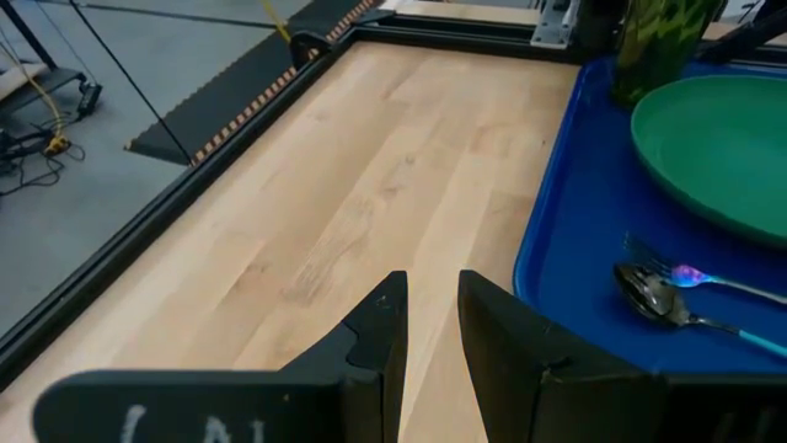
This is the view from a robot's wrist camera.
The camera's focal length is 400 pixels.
**After a top-bottom mirror of this image, would the fork @ [684, 276] sit in the right or left half?**
right

**If I add a logo on one half, which half keeps it off the blue handle @ [750, 337], right or left?**
left

**For the slowest grab of the tray @ [603, 201], should the gripper parked at the right or left edge of the picture be used?**
left

